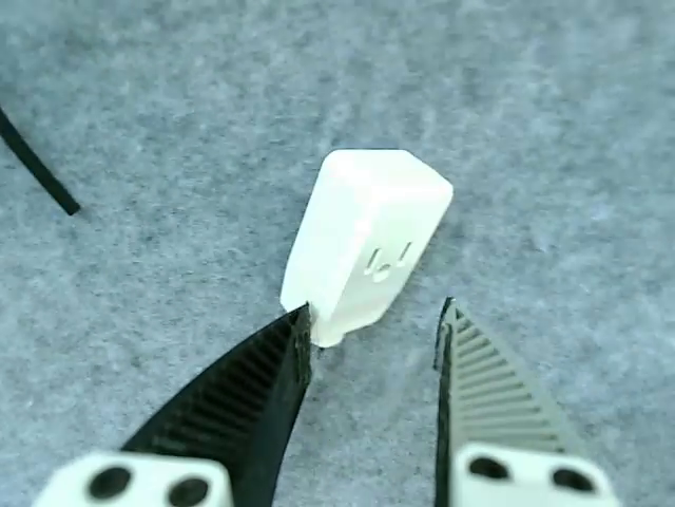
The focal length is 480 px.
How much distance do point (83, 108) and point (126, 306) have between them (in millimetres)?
63

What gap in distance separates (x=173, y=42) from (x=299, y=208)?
52 millimetres

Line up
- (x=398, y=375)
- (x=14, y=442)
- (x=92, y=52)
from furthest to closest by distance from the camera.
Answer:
1. (x=14, y=442)
2. (x=398, y=375)
3. (x=92, y=52)

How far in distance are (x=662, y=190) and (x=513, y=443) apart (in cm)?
9.3

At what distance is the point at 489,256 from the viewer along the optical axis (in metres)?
0.142

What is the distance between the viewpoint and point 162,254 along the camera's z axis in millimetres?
145

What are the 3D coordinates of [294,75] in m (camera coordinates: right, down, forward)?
(-0.010, -0.044, 0.118)

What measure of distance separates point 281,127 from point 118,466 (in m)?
0.086

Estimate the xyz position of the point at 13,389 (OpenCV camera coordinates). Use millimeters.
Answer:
(-118, 49, 174)

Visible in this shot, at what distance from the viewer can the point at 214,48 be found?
0.380ft

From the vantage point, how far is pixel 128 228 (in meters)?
0.141

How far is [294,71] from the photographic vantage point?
0.387 feet

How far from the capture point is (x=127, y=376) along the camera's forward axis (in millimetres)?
169

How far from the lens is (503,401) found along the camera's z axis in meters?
0.090

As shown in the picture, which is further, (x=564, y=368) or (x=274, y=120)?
(x=564, y=368)

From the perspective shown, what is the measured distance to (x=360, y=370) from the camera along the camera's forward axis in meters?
0.166
